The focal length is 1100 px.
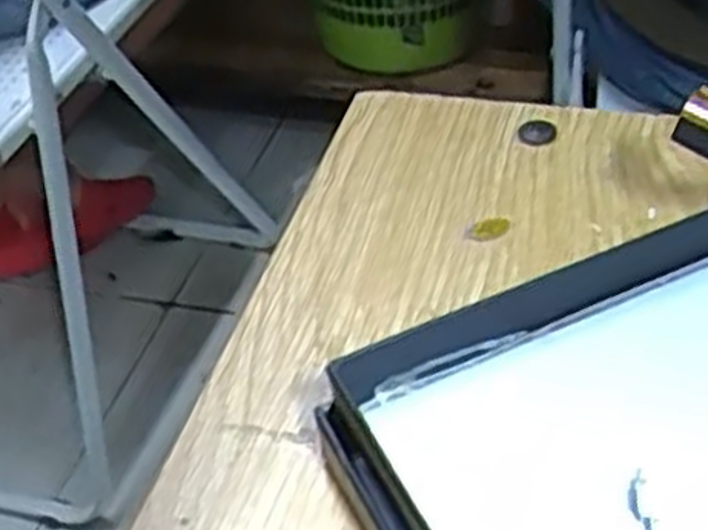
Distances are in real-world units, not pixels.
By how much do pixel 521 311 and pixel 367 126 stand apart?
0.112 metres

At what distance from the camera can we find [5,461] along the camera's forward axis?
1.381 m

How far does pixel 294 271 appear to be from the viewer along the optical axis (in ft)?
0.873

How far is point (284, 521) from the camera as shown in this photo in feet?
0.689

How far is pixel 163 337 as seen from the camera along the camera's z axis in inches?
54.47

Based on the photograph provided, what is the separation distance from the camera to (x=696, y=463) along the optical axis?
0.222m

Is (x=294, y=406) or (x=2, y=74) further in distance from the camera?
(x=2, y=74)

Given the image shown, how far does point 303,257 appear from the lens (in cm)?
26.9

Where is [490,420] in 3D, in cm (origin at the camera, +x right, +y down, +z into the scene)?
(2.7, 3.1, 21.5)

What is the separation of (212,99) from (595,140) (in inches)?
54.54

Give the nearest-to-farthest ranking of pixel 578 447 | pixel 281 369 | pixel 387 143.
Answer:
pixel 578 447
pixel 281 369
pixel 387 143

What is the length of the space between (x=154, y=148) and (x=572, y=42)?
0.869 m

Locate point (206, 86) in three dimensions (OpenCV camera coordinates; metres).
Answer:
(-0.215, -0.260, 1.637)

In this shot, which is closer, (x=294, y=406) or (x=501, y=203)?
(x=294, y=406)

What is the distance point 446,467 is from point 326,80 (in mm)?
1315

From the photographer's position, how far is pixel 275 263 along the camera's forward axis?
10.60 inches

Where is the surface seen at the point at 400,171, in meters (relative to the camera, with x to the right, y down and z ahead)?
(0.012, -0.025, 0.292)

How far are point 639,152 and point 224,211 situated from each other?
3.889ft

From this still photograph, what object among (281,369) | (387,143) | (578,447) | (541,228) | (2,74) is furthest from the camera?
(2,74)

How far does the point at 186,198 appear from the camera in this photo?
1.540 m

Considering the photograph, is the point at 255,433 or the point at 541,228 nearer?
the point at 255,433

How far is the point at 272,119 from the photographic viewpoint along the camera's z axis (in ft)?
5.181

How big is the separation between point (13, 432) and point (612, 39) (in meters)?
0.933
